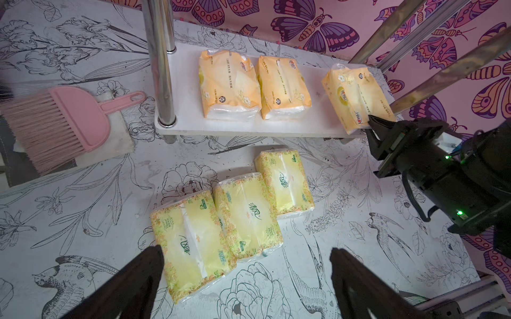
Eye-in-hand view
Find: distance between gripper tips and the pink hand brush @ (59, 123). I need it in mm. 381 millimeters
